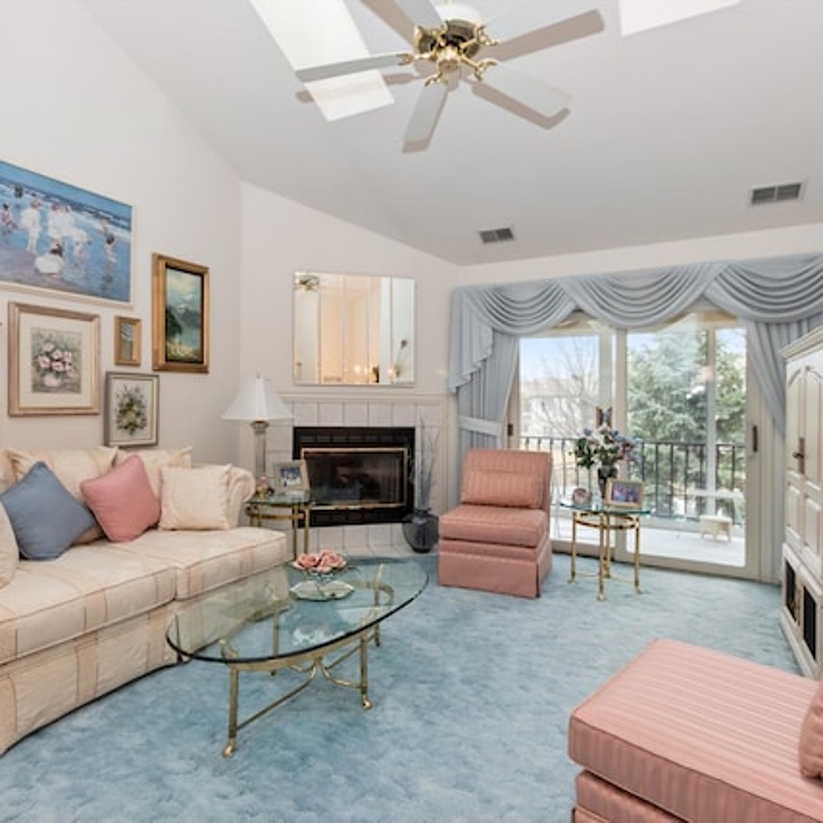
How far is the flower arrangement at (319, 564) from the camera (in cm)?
270.5
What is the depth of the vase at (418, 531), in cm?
475.0
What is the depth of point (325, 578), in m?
2.626
